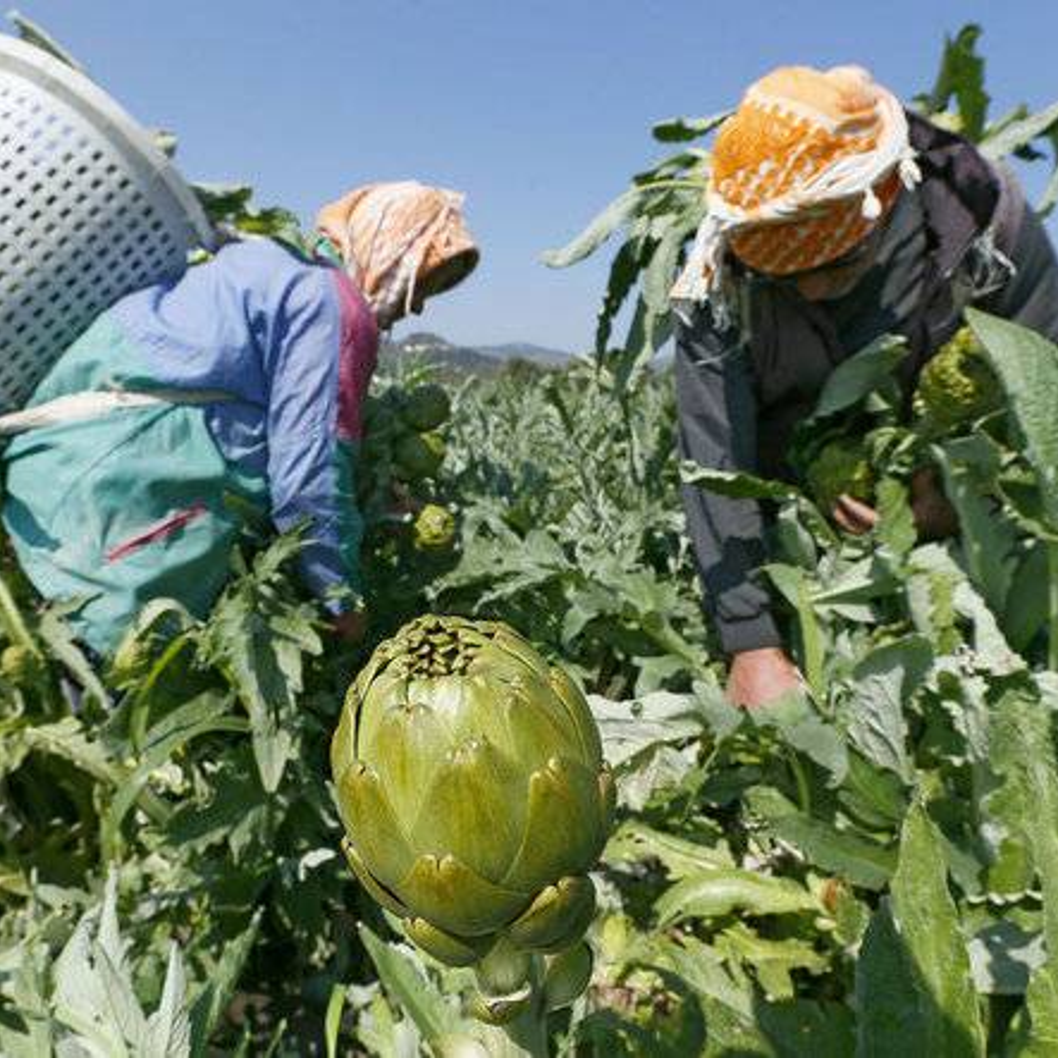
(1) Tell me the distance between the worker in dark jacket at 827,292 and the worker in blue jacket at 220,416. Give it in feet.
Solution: Around 2.8 feet.
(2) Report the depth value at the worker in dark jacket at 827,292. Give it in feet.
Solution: Approximately 5.0 feet.
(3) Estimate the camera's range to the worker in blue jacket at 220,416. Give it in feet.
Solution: Maybe 5.0 feet.
